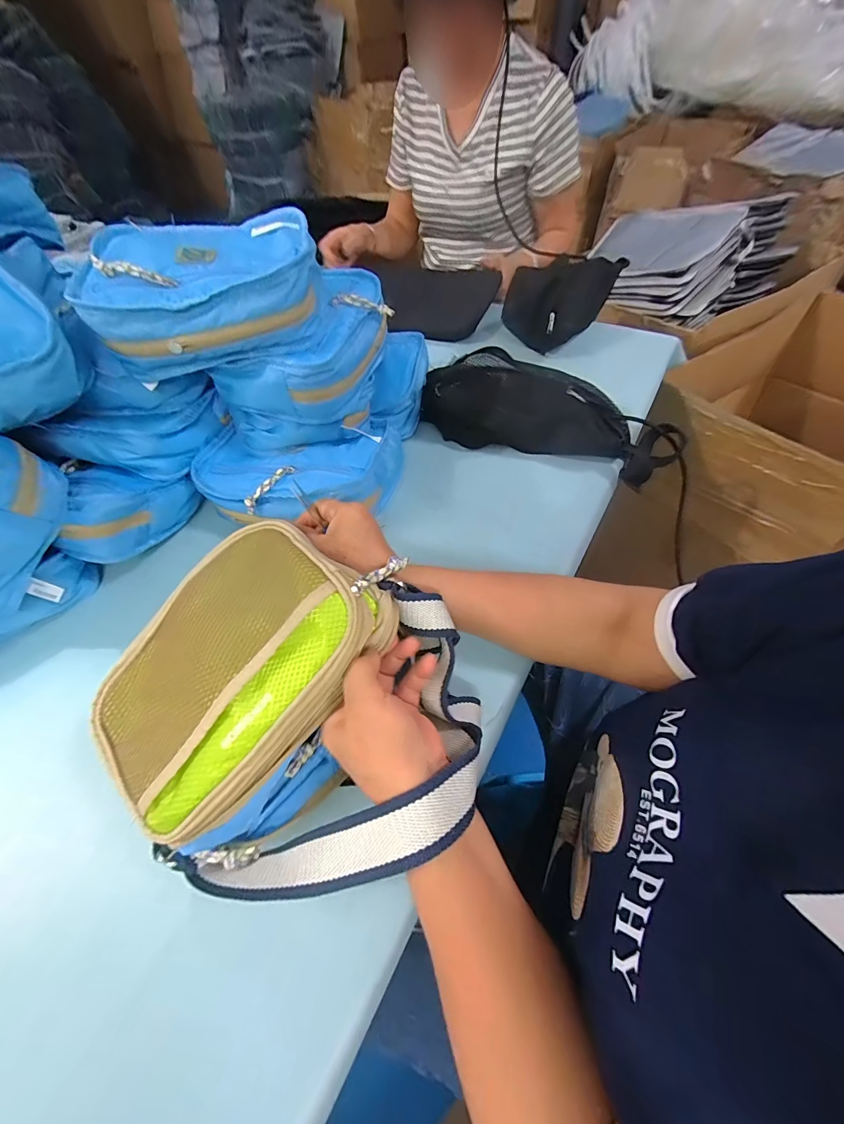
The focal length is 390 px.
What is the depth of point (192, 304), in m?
0.369
